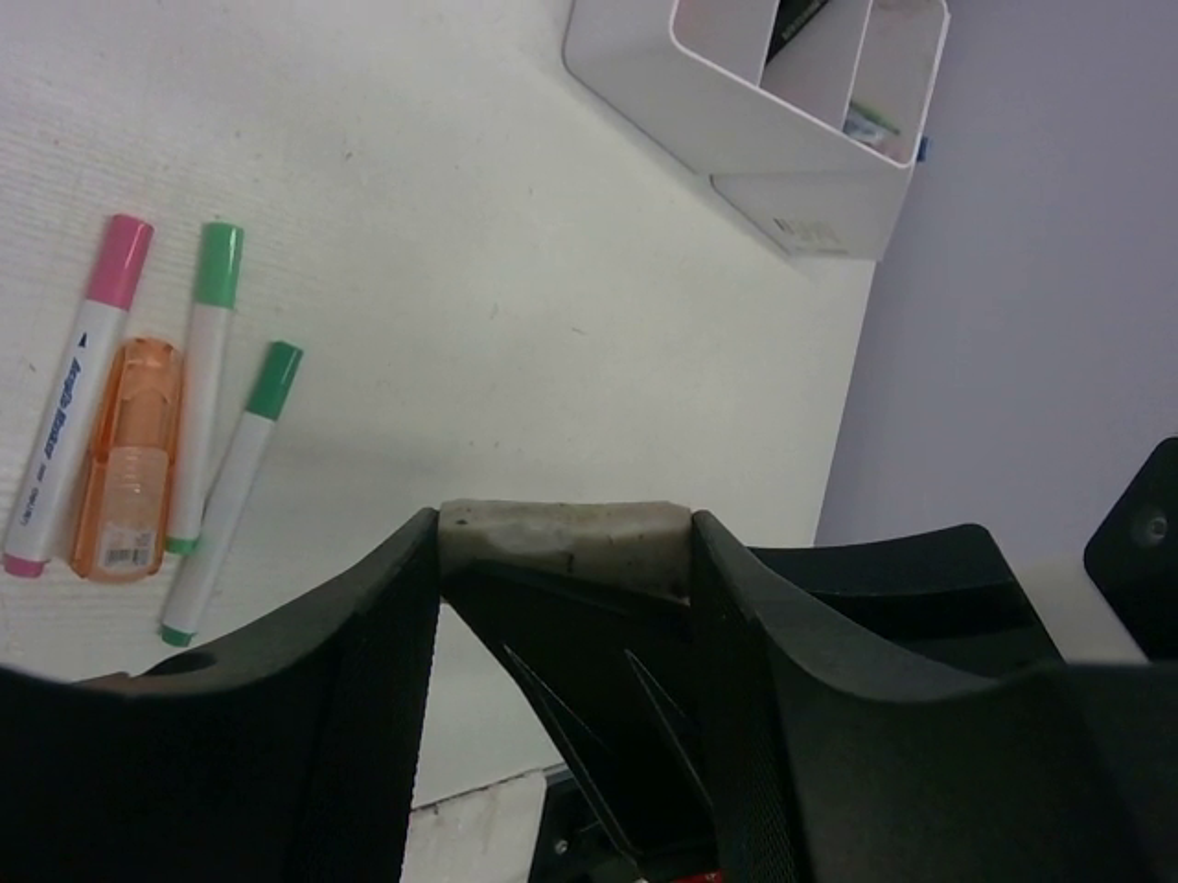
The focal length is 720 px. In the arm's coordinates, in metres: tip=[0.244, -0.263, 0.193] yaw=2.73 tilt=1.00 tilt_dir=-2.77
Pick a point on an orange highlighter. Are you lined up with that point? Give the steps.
Orange highlighter: at (133, 442)
Going straight down, the gripper lands at: (560, 565)
Error right in the picture ≈ -0.027 m
Error up in the picture ≈ 0.005 m
Picture right, in the arm's axes = (cos(yaw), sin(yaw)) = (cos(2.73), sin(2.73)) = (-0.916, 0.400)
Picture up, in the arm's axes = (-sin(yaw), cos(yaw)) = (-0.400, -0.916)
Move = error right × picture right + error up × picture up = -0.027 × (-0.916, 0.400) + 0.005 × (-0.400, -0.916) = (0.023, -0.015) m
New position = tip + move = (0.244, -0.263) + (0.023, -0.015) = (0.267, -0.278) m
Length of the move = √(0.023² + (-0.015)²) = 0.027 m
Lined up (within 0.02 m)? 0.027 ≥ 0.02, so no
